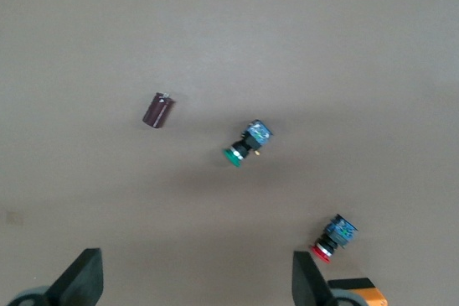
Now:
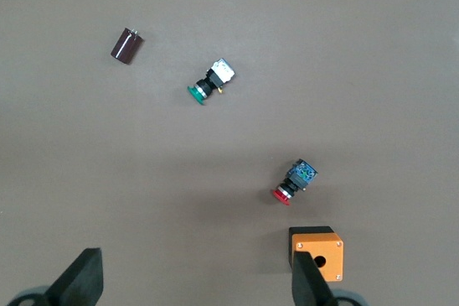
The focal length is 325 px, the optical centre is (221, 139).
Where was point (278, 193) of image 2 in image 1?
[317, 250]
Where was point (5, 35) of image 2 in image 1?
[31, 103]
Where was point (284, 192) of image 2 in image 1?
[323, 250]
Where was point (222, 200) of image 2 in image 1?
[260, 258]
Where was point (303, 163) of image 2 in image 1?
[342, 220]
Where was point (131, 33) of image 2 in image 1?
[163, 98]
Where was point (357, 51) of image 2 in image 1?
[395, 105]
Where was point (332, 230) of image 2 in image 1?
[372, 284]
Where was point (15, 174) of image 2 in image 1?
[48, 241]
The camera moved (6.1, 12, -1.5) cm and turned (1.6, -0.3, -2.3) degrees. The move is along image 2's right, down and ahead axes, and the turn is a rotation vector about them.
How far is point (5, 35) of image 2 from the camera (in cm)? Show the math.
Match in image 1: (31, 103)
Lens distortion: small
Corrected for the turn = (31, 103) rotated by (-1.6, 0.3, 2.3) degrees = (35, 105)
Shift in y = 105 − 35 = 70 px
Pixels from centre = 105 − 139 = -34 px
Depth = (focal length × move down − pixels from centre × move ahead) ÷ shift = (325 × 12 − (-34) × (-1.5)) ÷ 70 = (3900 − 51) ÷ 70 = 3849 ÷ 70 = 55.0 cm
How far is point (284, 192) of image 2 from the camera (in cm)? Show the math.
Match in image 1: (323, 250)
Lens distortion: small
Corrected for the turn = (323, 250) rotated by (-1.6, 0.3, 2.3) degrees = (321, 265)
Shift in y = 265 − 192 = 73 px
Pixels from centre = 265 − 139 = 126 px
Depth = (focal length × move down − pixels from centre × move ahead) ÷ shift = (325 × 12 − 126 × (-1.5)) ÷ 73 = (3900 − (-189)) ÷ 73 = 4089 ÷ 73 = 56.0 cm
